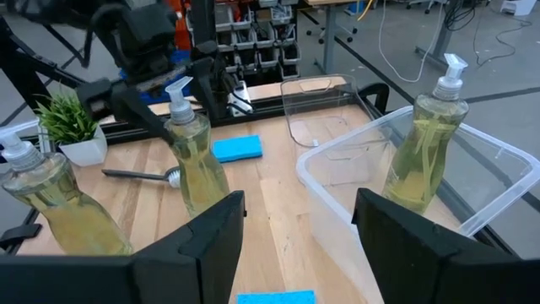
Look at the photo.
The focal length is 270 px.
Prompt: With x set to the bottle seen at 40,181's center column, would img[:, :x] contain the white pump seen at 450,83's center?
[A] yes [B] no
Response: [B]

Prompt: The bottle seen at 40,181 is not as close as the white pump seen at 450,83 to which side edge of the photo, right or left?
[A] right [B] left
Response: [A]

